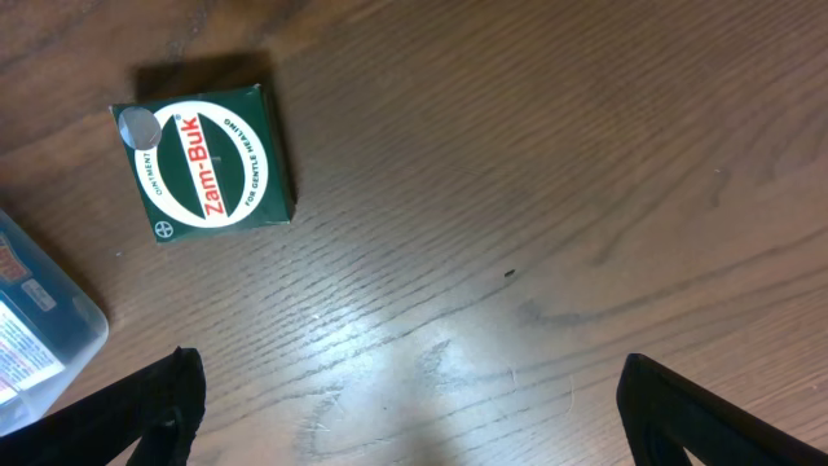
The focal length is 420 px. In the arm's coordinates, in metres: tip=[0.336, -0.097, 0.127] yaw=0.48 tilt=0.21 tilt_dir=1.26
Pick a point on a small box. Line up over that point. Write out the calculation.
Small box: pixel (208, 168)
Spot straight below the gripper: (373, 223)
Gap right in the image ~ -0.072 m
Gap up in the image ~ 0.035 m
Image right, in the arm's axes = (cos(yaw), sin(yaw)) = (cos(0.48), sin(0.48)) = (0.887, 0.462)
Image up, in the arm's axes = (-sin(yaw), cos(yaw)) = (-0.462, 0.887)
Move = gap right * image right + gap up * image up = -0.072 * (0.887, 0.462) + 0.035 * (-0.462, 0.887) = (-0.080, -0.002) m
New position = tip + move = (0.336, -0.097) + (-0.080, -0.002) = (0.256, -0.099) m
Distance to move = sqrt((-0.080)**2 + (-0.002)**2) = 0.080 m
Already lined up (within 0.02 m)? 0.080 >= 0.02, so no
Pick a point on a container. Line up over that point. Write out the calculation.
Container: pixel (53, 321)
Spot straight below the gripper: (373, 223)
Gap right in the image ~ -0.156 m
Gap up in the image ~ -0.039 m
Image right, in the arm's axes = (cos(yaw), sin(yaw)) = (cos(0.48), sin(0.48)) = (0.887, 0.462)
Image up, in the arm's axes = (-sin(yaw), cos(yaw)) = (-0.462, 0.887)
Move = gap right * image right + gap up * image up = -0.156 * (0.887, 0.462) + (-0.039) * (-0.462, 0.887) = (-0.120, -0.107) m
New position = tip + move = (0.336, -0.097) + (-0.120, -0.107) = (0.216, -0.204) m
Distance to move = sqrt((-0.120)**2 + (-0.107)**2) = 0.161 m
Already lined up (within 0.02 m)? 0.161 >= 0.02, so no
